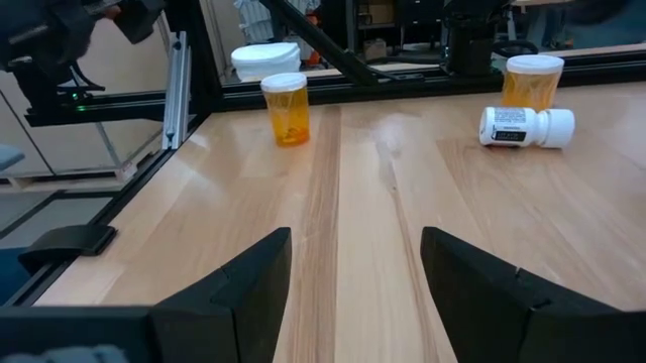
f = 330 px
[request] Are both of these false from the camera's view: 'the white bottle at <512, 126> is left of the gripper' and 'the gripper is right of the white bottle at <512, 126>'?
[reply] Yes.
[request] Would a small move of the gripper to the camera's left take it farther from the white cap at <526, 65>?
[reply] Yes.
